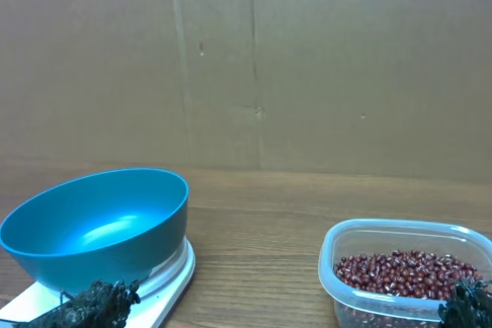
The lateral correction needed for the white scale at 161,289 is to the left.
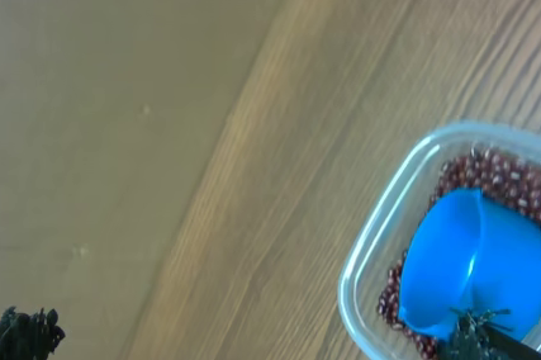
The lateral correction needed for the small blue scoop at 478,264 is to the right.
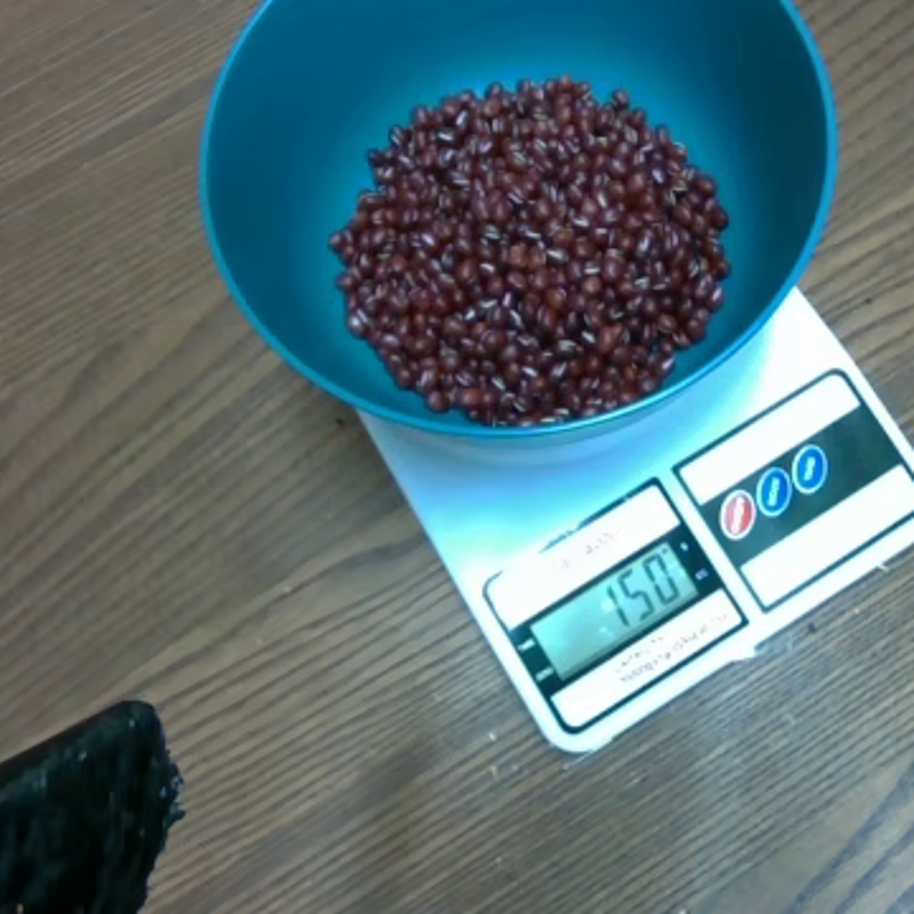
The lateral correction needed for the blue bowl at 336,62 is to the left.
